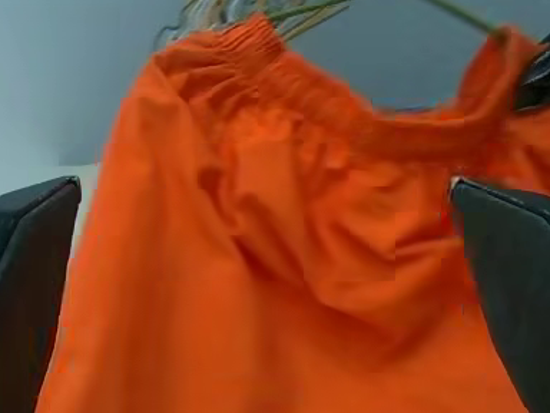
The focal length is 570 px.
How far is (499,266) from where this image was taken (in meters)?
0.096

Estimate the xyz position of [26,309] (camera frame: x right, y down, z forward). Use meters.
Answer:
(-0.034, 0.014, 0.075)

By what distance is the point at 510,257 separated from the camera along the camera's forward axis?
3.63 inches

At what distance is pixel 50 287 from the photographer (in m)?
0.086

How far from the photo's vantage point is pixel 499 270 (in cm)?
9.6

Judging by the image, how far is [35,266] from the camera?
7.8cm

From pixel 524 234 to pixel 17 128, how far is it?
2.661 feet

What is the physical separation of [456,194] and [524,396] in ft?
0.123

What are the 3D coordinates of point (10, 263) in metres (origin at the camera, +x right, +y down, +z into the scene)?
(-0.034, 0.007, 0.070)

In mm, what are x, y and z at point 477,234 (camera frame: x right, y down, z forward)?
(35, 5, 103)

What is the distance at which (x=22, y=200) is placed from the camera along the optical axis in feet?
0.270

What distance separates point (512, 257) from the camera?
0.302 feet

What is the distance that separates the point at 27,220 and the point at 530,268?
0.072 metres

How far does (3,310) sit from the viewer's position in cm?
6.8

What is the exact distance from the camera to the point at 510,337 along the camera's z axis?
9.4 centimetres
